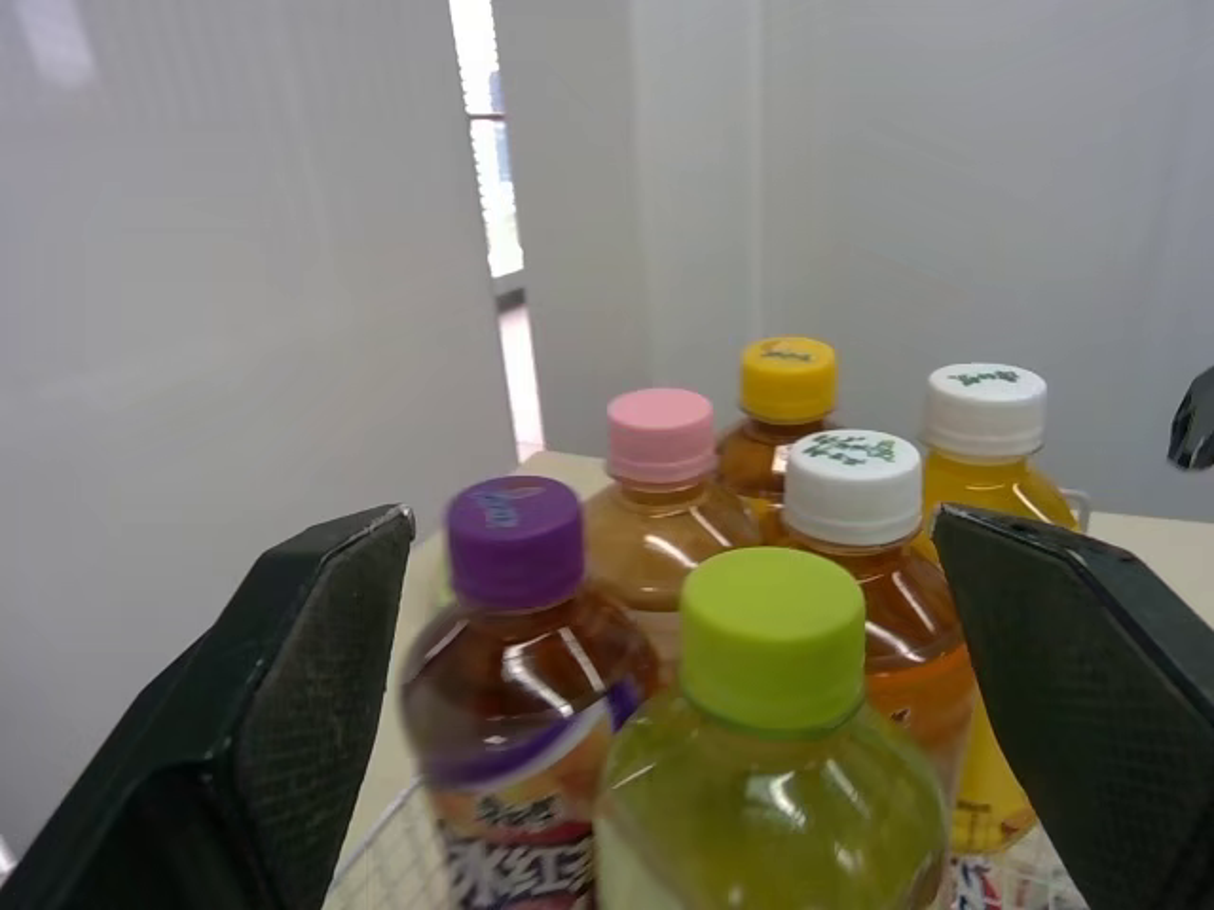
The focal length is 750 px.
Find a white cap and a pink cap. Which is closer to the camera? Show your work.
White cap: at (854, 482), depth ≈ 17.2 cm
Pink cap: at (664, 444), depth ≈ 20.7 cm
Comparison: 17.2 < 20.7
Closer to the camera: white cap
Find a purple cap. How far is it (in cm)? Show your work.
Pixel: (516, 550)
Edges: (448, 547), (580, 538)
Size in the image = √((580 - 448)² + (547 - 538)²) = 132 px
Real size ≈ 3.0 cm
Depth = focal length · real size / size in the image = 750 · 3.0 / 132 = 17.0 cm
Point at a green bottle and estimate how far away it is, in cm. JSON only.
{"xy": [761, 791], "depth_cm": 11.7}
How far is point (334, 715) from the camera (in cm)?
7.3
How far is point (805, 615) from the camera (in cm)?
11.6
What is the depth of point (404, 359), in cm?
83.2
